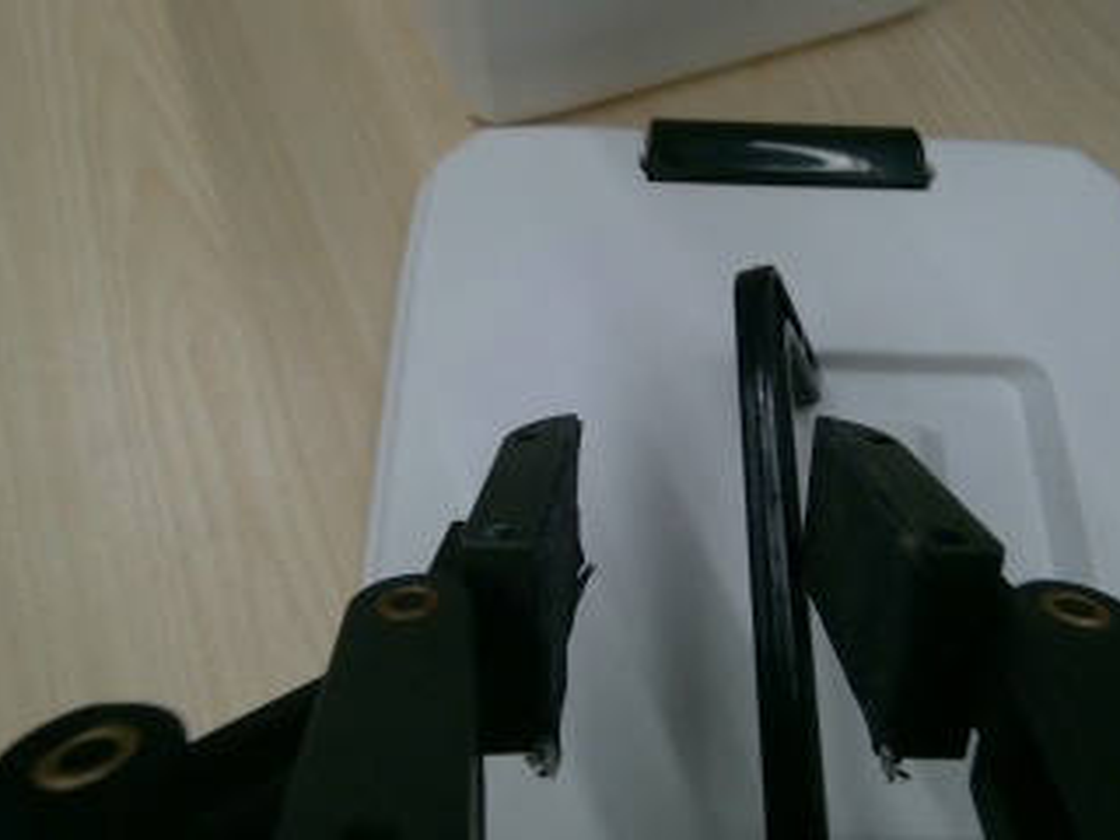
Pushing the black latch near (785, 148) to the thin black handle near (771, 400) moves it, in depth from the camera, closer
Sliding the thin black handle near (771, 400) over to the black latch near (785, 148) would move it in the image in this vertical direction: up.
Horizontal centring requires the black latch near (785, 148) to move toward the left.
